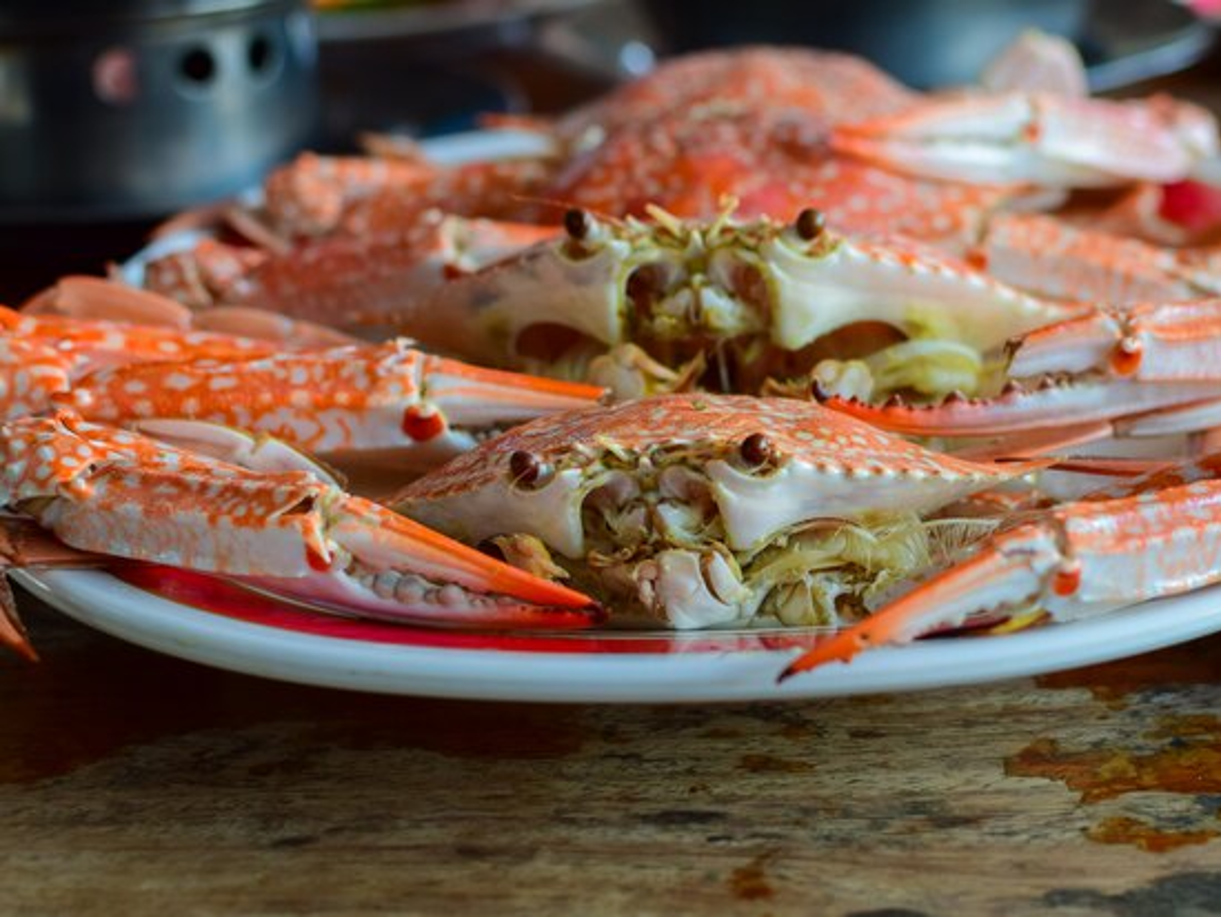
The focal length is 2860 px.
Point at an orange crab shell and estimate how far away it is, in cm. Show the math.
Pixel: (729, 454)
Opposite edges: (391, 502), (1035, 467)
Apparent size = sqrt((1035 - 391)^2 + (502 - 467)^2) = 645 px
Real size ≈ 12.5 cm
Distance from the camera = focal length * real size / apparent size = 2860 * 12.5 / 645 = 55.4 cm
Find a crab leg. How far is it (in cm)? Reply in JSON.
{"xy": [1137, 542], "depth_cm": 53.0}
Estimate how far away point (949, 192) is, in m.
0.725
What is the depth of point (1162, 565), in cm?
53.0
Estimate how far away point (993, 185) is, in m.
0.738
